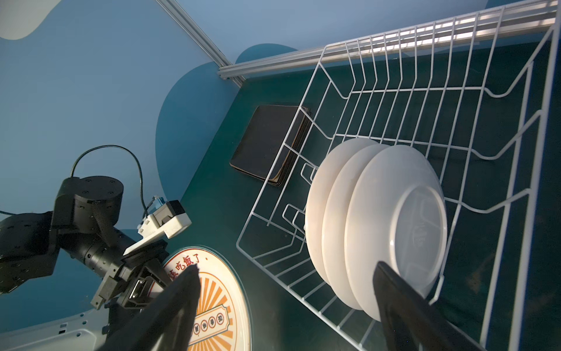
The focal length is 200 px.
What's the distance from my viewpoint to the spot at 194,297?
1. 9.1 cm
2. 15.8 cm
1

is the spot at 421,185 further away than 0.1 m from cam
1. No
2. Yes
2

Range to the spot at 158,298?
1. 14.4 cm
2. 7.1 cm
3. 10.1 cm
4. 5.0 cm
2

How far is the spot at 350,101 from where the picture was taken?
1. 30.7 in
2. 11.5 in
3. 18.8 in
3

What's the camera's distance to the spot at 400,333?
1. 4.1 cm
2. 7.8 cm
2

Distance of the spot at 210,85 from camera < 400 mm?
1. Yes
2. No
2

